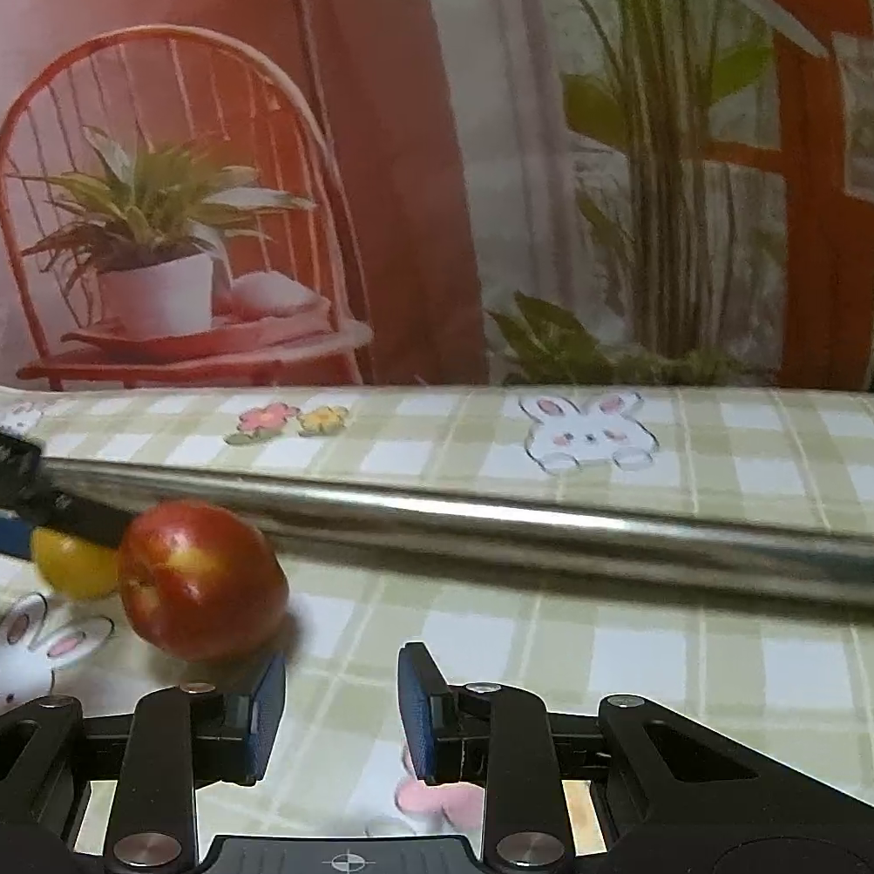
<question>If a hook dragged the citrus horizontally until it lined up with the picture's centre, would it move left or right? Answer in JSON.</question>
<answer>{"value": "right"}</answer>
<question>Pulling the apple toward the side edge of the photo it's farthest from: right or left? Answer in JSON.</question>
<answer>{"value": "right"}</answer>
